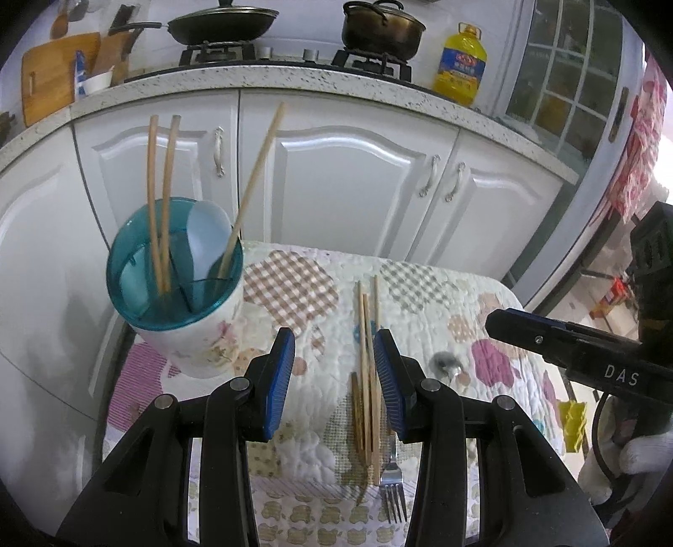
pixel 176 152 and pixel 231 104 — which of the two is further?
pixel 176 152

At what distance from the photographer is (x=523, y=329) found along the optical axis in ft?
0.38

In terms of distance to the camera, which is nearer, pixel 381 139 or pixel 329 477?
pixel 329 477

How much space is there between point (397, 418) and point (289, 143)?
1.613 feet

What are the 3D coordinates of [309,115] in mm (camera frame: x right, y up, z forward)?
(-43, 292, 409)

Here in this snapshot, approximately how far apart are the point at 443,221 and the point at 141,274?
641 millimetres

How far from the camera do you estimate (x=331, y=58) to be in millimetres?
702

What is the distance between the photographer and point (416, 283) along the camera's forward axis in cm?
37.8

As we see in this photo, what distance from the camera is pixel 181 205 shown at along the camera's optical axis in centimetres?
20.1

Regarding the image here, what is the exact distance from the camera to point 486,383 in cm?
27.2

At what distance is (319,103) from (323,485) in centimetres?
54.3

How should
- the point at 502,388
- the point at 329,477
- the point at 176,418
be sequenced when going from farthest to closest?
1. the point at 502,388
2. the point at 329,477
3. the point at 176,418

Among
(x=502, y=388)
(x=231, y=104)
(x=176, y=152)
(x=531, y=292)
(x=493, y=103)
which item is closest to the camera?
(x=502, y=388)

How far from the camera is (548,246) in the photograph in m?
0.63

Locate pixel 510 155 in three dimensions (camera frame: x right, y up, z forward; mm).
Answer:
(427, 288, 468)

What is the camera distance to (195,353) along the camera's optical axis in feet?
0.59

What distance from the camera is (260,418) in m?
0.07

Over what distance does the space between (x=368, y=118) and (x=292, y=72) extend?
168 millimetres

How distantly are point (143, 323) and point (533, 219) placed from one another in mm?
915

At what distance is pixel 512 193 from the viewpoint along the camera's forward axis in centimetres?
55.1

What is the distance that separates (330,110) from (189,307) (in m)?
0.41

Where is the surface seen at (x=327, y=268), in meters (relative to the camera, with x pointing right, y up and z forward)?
(-0.008, 0.009, 0.367)

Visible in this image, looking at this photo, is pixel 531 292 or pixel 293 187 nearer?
pixel 293 187
